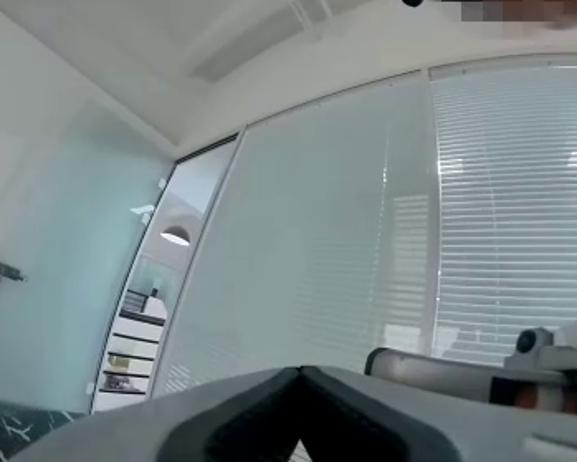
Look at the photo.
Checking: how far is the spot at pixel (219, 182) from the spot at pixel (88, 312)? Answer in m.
1.38 m.
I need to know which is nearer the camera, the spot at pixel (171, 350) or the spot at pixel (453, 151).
The spot at pixel (453, 151).
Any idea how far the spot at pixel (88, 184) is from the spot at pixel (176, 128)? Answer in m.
1.01 m.
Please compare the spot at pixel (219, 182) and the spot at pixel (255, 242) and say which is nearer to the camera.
The spot at pixel (255, 242).
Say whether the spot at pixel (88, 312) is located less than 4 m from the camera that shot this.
Yes.
